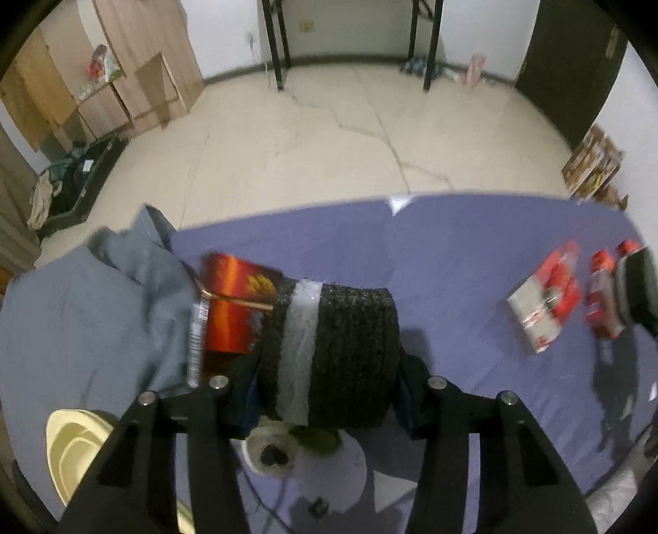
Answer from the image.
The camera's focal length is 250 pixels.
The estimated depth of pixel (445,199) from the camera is 21.4 cm.
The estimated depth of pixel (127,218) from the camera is 85.4 cm.
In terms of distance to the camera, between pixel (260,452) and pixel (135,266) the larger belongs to pixel (135,266).
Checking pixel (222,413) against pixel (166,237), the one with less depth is pixel (222,413).
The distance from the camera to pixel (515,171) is 93.5 cm.
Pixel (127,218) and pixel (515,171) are 188.4 cm apart.
